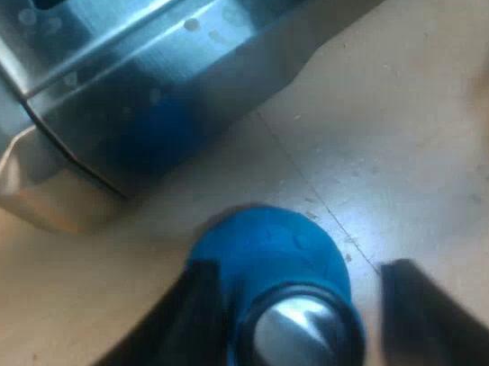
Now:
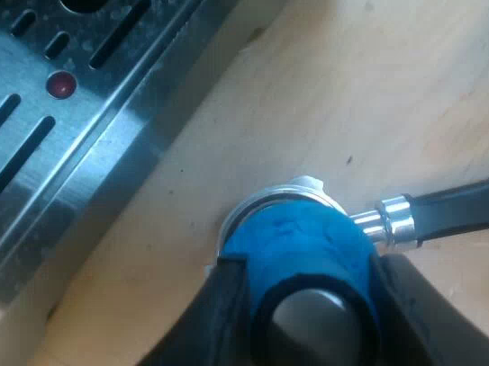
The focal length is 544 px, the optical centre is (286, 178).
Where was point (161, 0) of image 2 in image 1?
out of view
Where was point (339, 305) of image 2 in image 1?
moved
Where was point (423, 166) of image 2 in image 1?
out of view
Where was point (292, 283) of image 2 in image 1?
moved
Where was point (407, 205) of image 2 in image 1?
out of view
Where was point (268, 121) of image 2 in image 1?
out of view
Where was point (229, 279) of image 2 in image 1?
on the gripper
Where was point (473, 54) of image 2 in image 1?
out of view
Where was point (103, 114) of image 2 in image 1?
out of view
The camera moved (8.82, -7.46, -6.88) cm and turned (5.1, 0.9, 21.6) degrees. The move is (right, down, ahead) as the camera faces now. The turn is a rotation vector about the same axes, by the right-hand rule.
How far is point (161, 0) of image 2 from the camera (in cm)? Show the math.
Match in image 1: out of view, so can't triangulate
Depth ≈ 21.9 cm
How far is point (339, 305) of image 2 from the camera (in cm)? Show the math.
Match in image 1: it moved, so can't triangulate
Depth ≈ 10.7 cm
